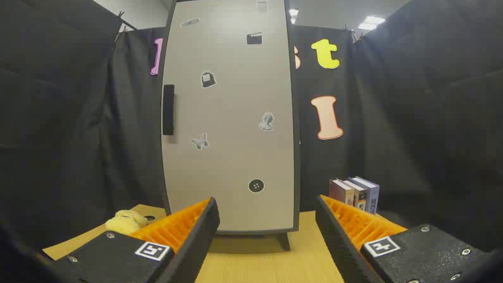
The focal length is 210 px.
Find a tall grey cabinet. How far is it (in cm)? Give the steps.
Location: (232, 113)
Edge pixels: (162, 121), (294, 119)
Span in pixels = √((294 − 162)² + (121 − 119)²) = 132 px
True span ≈ 34.2 cm
Distance from the camera = focal length × true span ÷ span in pixels = 210 × 34.2 ÷ 132 = 54.4 cm
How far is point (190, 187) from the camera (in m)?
0.488
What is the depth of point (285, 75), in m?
0.535
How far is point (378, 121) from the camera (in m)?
1.104
